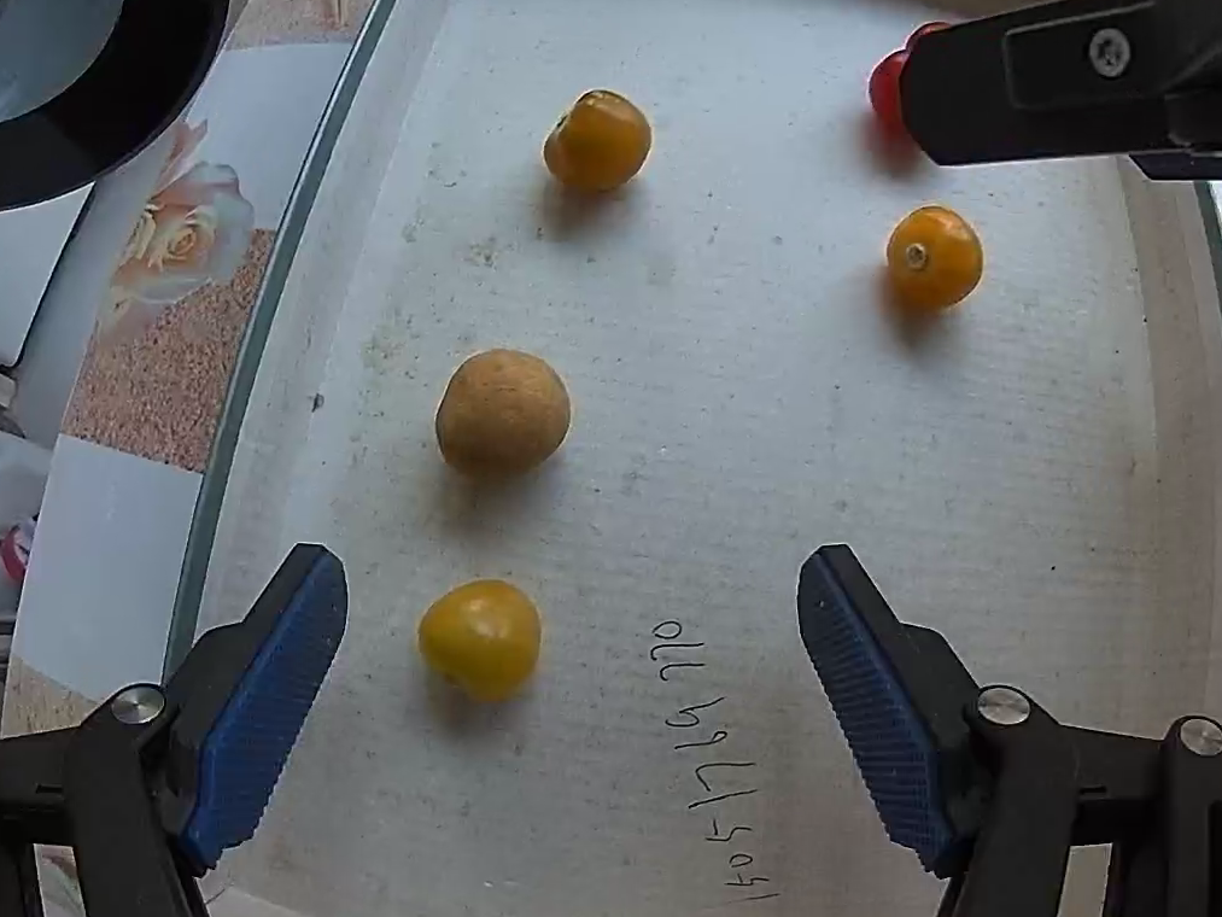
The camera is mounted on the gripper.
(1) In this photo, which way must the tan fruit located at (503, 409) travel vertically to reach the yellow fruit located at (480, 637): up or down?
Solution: down
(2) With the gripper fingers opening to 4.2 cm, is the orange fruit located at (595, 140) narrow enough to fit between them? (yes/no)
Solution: yes
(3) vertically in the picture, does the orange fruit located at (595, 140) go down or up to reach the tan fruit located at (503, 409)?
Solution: down
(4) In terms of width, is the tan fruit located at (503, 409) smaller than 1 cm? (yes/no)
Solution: no
